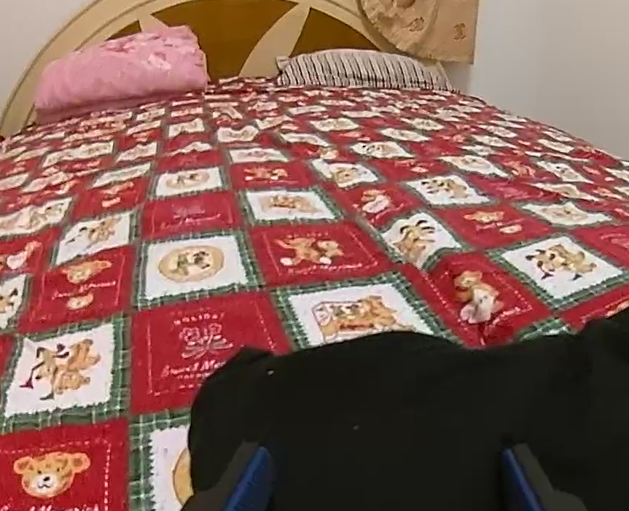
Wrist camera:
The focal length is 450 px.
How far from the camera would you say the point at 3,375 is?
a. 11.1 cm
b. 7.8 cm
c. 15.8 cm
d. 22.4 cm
d

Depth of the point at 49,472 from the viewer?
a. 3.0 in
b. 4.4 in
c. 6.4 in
c

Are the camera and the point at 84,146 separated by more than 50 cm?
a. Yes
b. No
a

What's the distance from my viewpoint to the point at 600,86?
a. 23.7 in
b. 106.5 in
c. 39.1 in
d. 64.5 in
d

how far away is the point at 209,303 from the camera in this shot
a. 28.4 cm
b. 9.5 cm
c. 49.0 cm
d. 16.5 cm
a

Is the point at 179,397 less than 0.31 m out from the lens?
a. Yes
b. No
a

